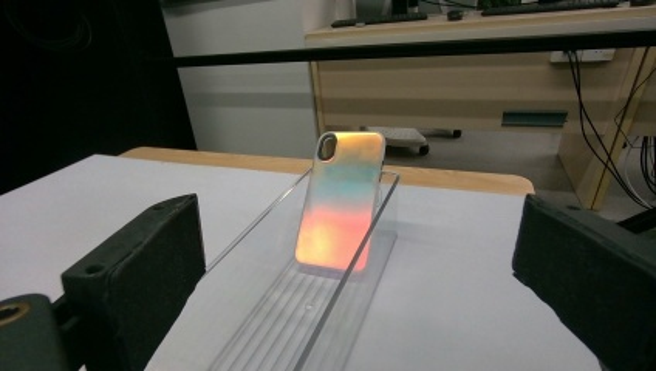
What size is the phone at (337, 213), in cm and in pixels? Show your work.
Real size ~ 14.2 cm
Edge pixels: (327, 268), (354, 132)
Apparent size = sqrt((354 - 327)**2 + (268 - 132)**2) = 139 px
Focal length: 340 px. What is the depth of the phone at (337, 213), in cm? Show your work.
Distance = focal length * real size / apparent size = 340 * 14.2 / 139 = 34.7 cm
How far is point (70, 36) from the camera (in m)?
1.256
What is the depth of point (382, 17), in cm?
156.6
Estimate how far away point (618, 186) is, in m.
1.492
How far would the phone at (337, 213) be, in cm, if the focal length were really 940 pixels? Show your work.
Distance = focal length * real size / apparent size = 940 * 14.2 / 139 = 96.0 cm
